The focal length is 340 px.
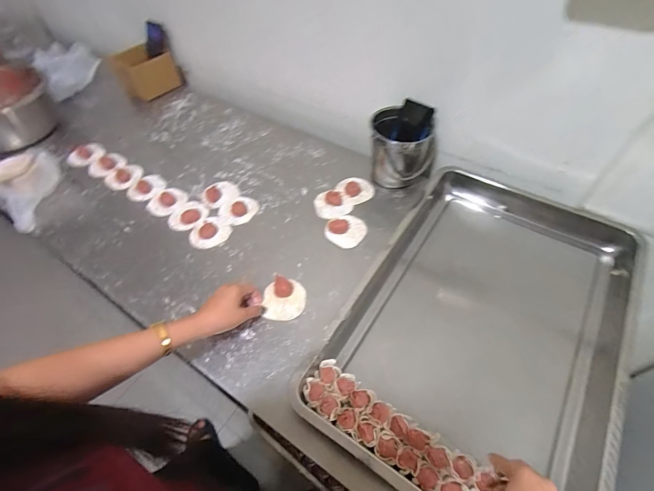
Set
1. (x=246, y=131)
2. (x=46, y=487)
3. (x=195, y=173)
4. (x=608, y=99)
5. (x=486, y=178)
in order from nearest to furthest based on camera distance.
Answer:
(x=46, y=487) < (x=608, y=99) < (x=486, y=178) < (x=195, y=173) < (x=246, y=131)

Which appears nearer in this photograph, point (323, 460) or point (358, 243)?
point (323, 460)

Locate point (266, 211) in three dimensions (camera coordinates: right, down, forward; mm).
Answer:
(-133, -76, 749)

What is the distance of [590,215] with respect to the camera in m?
0.647

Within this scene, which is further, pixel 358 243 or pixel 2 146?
pixel 2 146

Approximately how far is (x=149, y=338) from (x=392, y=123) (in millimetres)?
632

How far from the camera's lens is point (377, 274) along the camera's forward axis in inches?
23.37

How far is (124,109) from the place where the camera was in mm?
1037

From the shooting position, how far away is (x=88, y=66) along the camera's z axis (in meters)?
1.073

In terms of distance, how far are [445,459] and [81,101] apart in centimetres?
135.2

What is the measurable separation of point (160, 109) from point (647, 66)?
1.105 meters

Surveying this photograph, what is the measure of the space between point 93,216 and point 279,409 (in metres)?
0.601

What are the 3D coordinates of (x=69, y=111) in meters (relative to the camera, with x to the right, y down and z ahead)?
(-0.794, -0.412, 1.046)

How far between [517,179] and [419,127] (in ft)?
0.771

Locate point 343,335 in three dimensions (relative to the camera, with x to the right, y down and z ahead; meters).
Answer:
(0.026, 0.148, 0.557)

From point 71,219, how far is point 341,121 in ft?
2.300

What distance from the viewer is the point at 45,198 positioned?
2.588 ft

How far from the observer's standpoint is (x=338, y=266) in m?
0.652

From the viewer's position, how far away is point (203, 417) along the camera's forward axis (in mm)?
1185

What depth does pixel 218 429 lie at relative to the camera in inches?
46.62

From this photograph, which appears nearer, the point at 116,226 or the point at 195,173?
the point at 116,226

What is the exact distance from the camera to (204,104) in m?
1.013

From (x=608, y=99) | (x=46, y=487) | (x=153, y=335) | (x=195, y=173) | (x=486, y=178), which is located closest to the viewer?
(x=46, y=487)
